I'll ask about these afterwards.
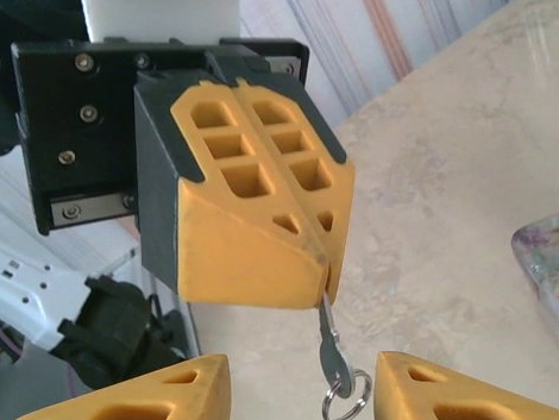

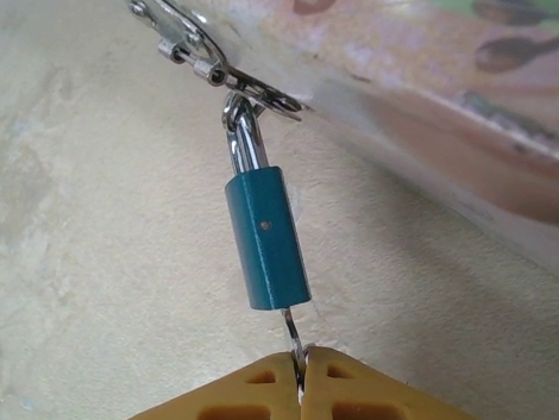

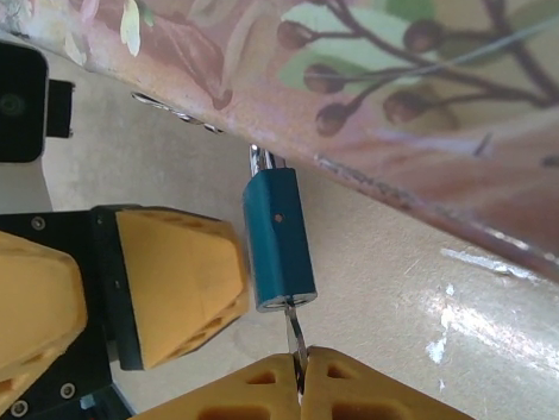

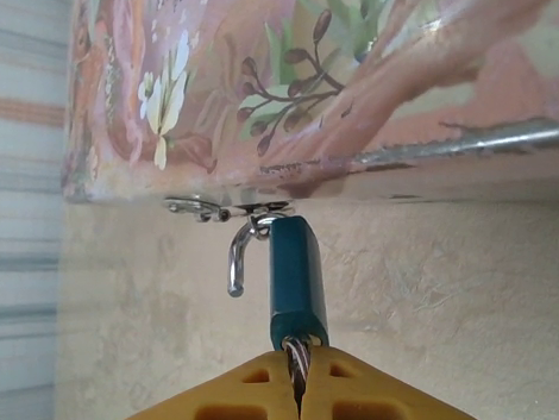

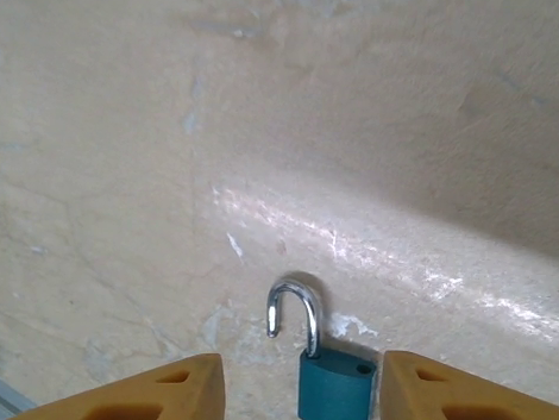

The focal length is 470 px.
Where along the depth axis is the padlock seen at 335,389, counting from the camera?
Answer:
14.6 centimetres
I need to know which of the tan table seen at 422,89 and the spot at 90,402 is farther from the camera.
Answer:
the tan table seen at 422,89
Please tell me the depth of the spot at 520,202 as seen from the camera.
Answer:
11.6 centimetres
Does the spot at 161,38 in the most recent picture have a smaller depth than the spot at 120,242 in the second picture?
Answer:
yes
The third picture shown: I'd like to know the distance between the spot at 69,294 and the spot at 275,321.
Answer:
11.5 centimetres
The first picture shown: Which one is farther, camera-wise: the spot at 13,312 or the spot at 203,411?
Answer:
the spot at 13,312
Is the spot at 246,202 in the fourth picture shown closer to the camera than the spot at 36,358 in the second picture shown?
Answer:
yes
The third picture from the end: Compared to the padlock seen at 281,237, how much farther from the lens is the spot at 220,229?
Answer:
5.7 centimetres
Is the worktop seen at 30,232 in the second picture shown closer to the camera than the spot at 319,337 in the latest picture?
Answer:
no
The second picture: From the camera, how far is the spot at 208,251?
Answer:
15.3 centimetres
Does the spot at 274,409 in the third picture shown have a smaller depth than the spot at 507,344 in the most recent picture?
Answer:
yes
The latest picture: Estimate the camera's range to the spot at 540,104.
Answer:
10.8 centimetres
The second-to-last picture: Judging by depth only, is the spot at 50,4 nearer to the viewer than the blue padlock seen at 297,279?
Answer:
no
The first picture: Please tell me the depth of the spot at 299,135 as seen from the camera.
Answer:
13.2 centimetres
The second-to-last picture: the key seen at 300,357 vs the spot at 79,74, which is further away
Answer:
the spot at 79,74
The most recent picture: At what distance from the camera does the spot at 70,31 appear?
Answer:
17.1 centimetres
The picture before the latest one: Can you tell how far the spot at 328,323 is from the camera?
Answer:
18.9 centimetres
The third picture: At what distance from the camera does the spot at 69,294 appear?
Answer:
9.7 centimetres
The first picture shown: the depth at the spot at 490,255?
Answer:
42.5 centimetres
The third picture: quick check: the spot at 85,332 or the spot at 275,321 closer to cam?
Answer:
the spot at 85,332
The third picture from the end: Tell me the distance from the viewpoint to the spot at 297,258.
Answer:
9.5 centimetres
